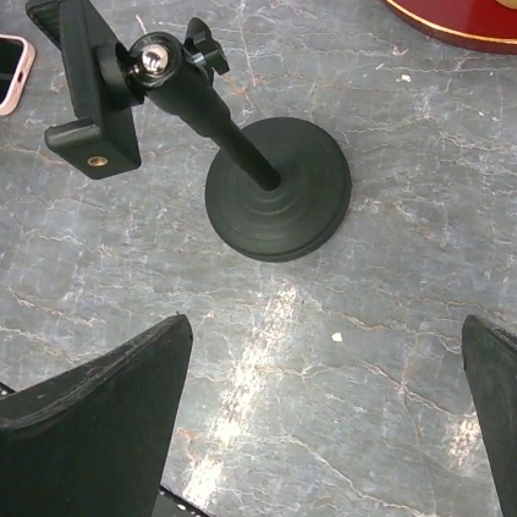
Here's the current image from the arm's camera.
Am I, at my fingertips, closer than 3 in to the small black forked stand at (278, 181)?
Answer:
No
